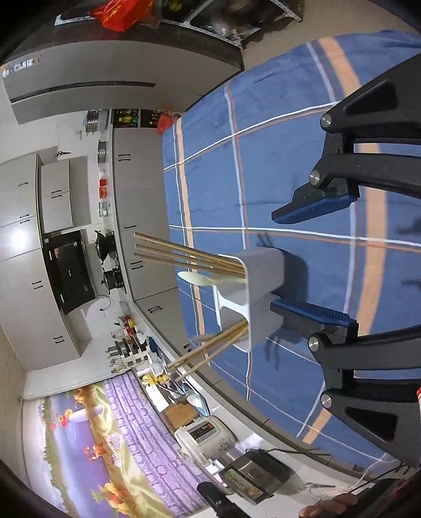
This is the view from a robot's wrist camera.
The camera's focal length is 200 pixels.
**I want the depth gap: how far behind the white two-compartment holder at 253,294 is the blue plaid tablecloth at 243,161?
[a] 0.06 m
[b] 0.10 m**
a

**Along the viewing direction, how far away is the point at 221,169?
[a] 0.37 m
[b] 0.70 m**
a

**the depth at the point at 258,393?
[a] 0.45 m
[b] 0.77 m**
a

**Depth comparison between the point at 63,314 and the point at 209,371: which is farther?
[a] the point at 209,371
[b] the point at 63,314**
b

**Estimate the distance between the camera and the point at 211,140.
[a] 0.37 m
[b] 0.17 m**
a

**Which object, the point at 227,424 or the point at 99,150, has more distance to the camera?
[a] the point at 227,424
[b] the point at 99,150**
b

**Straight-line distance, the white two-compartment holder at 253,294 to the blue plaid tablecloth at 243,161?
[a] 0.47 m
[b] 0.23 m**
b

